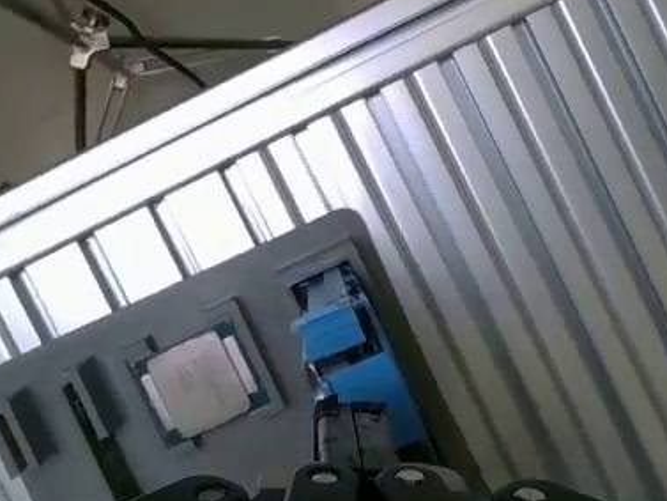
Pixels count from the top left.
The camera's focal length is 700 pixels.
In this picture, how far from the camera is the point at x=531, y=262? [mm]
The point at x=531, y=262 sits about 350 mm away.
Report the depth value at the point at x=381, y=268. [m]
Its depth is about 0.345 m.
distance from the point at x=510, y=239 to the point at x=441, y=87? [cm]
Estimated: 8.2 cm.
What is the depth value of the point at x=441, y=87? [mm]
The camera is 344 mm from the point at x=441, y=87.
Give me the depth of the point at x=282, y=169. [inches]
The point at x=282, y=169 sits about 13.5 in away.
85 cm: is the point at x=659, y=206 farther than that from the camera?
no
